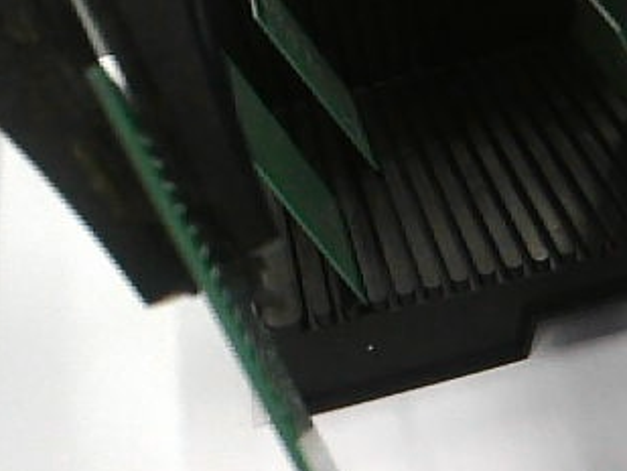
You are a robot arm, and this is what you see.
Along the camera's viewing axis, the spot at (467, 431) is 12.3 inches out.
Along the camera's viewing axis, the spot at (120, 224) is 4.3 inches out.
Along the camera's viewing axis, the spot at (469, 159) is 14.9 inches out.
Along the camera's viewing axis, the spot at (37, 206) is 17.3 inches out.
